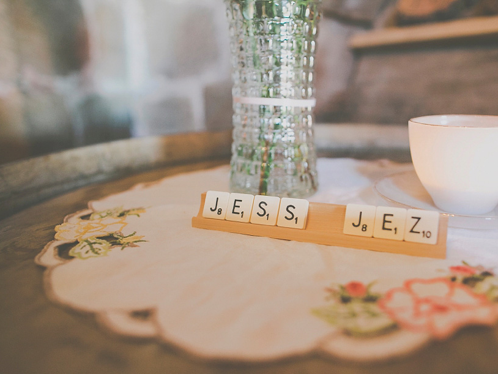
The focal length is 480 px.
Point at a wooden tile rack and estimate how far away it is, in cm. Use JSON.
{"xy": [329, 232], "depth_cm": 32.0}
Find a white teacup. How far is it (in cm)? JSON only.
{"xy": [479, 158], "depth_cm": 32.3}
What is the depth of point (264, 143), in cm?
41.3
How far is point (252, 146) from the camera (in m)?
0.422
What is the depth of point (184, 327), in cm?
22.9
